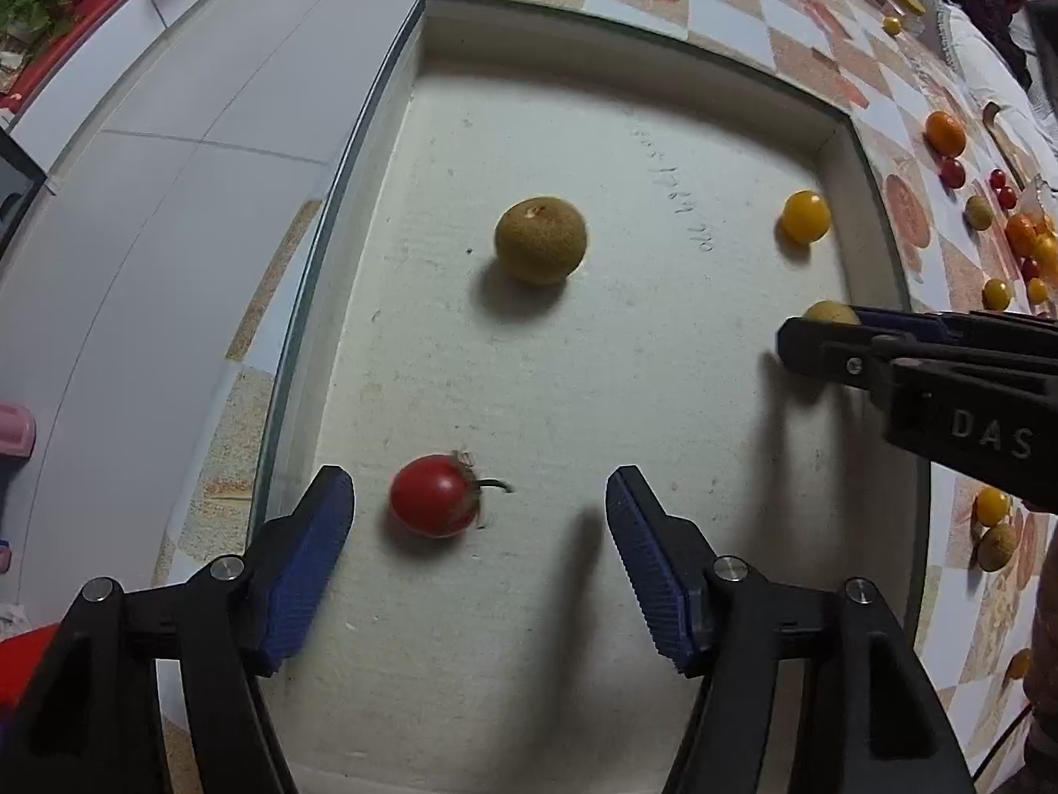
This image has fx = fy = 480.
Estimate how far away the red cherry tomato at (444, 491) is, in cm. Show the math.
Actual size ≈ 2.3 cm
Edges: (406, 528), (472, 464)
Size in the image = √((472 - 406)² + (528 - 464)²) = 92 px
Distance = focal length · actual size / size in the image = 480 · 2.3 / 92 = 12.0 cm
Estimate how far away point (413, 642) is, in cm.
11.6
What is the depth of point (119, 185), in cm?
83.6
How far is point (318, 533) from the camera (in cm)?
9.3
